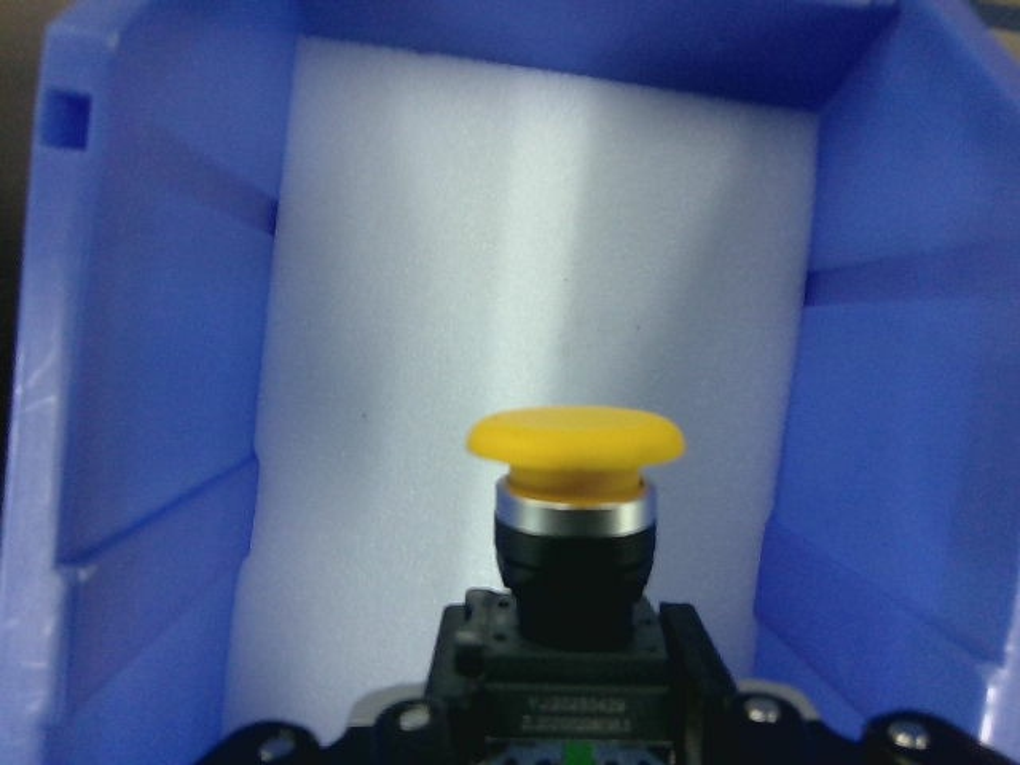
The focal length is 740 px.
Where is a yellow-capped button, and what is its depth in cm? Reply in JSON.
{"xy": [576, 455], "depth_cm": 13.2}
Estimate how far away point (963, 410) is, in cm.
16.6
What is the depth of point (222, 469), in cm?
21.2
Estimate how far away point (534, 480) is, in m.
0.135
